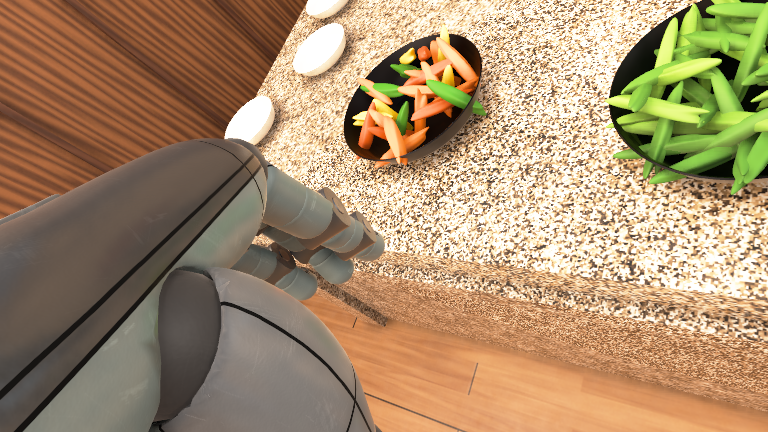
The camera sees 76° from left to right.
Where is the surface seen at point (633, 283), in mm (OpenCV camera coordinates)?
(369, 100, 724)

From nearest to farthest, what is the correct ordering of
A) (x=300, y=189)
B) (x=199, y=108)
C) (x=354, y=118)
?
1. (x=300, y=189)
2. (x=354, y=118)
3. (x=199, y=108)

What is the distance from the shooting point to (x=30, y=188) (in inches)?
66.56

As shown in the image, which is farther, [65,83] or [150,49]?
[150,49]

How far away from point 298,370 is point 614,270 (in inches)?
29.72

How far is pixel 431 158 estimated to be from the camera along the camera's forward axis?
1.083 meters

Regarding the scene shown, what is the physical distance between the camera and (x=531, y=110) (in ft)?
3.257

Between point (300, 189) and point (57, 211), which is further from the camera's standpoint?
point (300, 189)

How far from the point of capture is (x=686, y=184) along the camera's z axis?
2.463 ft

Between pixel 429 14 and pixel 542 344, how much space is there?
1042 mm

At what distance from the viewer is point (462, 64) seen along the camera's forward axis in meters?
1.061

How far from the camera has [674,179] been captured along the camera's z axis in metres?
0.706

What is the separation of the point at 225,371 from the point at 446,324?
1.758 m

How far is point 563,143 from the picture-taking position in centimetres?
91.1

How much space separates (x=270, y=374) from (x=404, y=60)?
116.8 cm

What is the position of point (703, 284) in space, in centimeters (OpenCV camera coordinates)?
(43.9, 9.4, 67.2)

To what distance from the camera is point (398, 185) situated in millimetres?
1099

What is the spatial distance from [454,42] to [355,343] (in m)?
1.434

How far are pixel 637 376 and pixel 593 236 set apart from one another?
904mm

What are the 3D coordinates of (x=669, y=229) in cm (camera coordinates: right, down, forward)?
(42.7, 2.0, 73.2)

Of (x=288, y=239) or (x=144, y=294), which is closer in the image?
(x=144, y=294)

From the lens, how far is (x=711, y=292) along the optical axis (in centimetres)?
66.2

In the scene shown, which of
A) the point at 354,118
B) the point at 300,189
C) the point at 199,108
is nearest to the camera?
the point at 300,189
